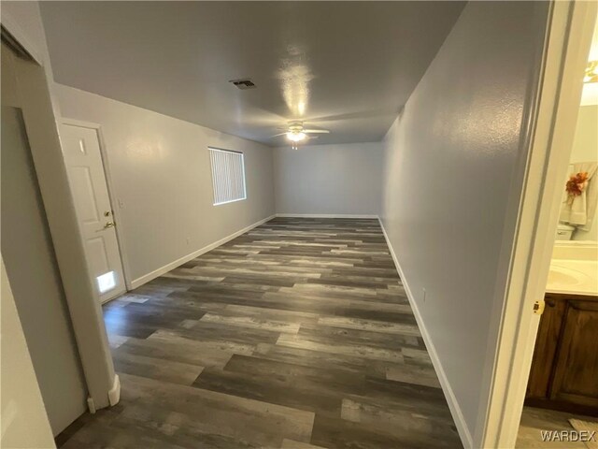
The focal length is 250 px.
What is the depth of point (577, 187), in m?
1.73
